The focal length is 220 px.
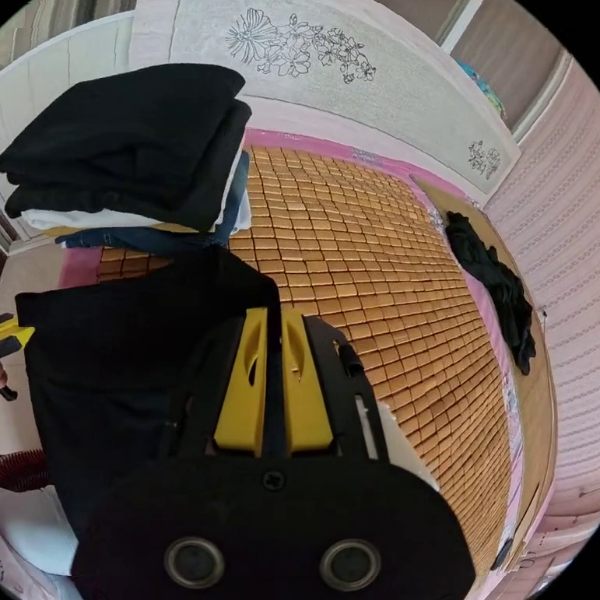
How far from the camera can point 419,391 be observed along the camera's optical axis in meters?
0.311

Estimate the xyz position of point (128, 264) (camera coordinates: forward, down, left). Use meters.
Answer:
(0.239, -0.051, 0.233)

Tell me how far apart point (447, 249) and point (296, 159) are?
0.510m

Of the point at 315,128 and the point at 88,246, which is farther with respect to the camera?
the point at 315,128

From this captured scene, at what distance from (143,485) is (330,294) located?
0.317 meters

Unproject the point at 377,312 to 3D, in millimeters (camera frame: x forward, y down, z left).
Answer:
(350, 20, -128)

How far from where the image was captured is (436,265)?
50.5 centimetres

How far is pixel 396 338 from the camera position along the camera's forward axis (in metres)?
0.341

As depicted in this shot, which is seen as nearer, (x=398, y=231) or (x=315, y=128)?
(x=398, y=231)

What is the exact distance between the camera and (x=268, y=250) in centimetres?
33.4

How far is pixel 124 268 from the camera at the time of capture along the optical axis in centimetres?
23.5

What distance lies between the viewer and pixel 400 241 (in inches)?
19.01

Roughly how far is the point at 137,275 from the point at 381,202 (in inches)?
22.95

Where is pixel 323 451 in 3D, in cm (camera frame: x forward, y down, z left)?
(5.6, 4.5, -0.8)

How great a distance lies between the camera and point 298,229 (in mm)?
378

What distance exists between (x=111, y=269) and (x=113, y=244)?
4.0cm

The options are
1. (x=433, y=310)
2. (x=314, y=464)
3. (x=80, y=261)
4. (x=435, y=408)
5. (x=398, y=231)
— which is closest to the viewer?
(x=314, y=464)

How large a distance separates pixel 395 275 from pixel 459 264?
0.345 meters

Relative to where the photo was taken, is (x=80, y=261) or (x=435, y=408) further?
(x=435, y=408)

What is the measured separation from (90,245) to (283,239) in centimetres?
31.2

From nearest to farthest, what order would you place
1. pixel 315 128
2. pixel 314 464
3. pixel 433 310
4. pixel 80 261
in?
pixel 314 464
pixel 80 261
pixel 433 310
pixel 315 128

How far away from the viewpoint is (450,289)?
1.578 ft

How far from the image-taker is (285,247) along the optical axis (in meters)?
0.348
